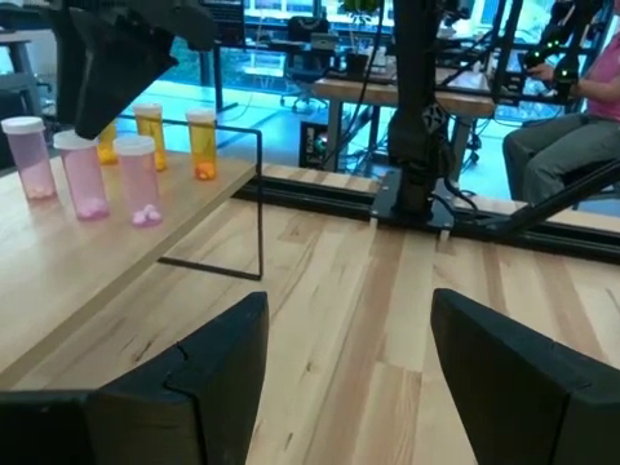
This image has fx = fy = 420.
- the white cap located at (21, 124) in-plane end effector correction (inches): left by 9; up by 1
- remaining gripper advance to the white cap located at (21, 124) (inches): 9
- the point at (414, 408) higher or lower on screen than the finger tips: lower
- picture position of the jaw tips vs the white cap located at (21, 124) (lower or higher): lower
